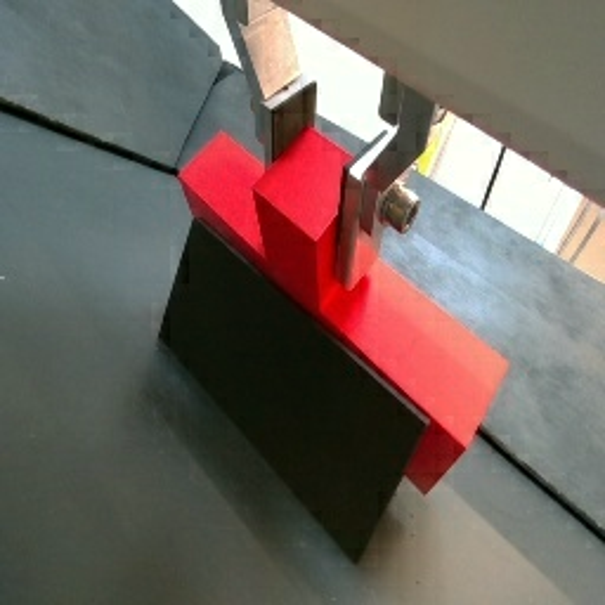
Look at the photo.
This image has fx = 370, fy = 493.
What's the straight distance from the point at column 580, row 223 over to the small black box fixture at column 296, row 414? 474 millimetres
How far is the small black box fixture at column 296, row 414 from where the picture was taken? 144 millimetres
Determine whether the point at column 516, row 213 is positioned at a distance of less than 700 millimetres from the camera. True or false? true
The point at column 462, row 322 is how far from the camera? 369 millimetres
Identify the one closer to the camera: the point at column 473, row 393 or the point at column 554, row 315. the point at column 473, row 393
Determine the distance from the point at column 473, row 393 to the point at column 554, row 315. 310 millimetres
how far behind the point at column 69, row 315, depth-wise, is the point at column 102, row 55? 258 millimetres
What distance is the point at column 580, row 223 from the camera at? 448 millimetres
